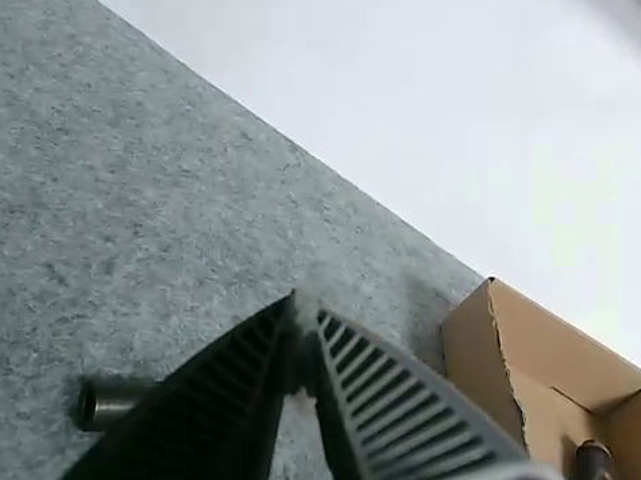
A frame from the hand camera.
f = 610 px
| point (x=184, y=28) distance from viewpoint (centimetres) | 43.0 |
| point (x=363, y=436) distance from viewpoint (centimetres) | 9.2 |
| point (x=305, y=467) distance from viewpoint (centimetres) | 26.1 |
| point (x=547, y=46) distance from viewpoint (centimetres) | 40.5 |
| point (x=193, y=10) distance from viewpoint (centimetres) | 42.2 |
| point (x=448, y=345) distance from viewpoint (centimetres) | 38.5 |
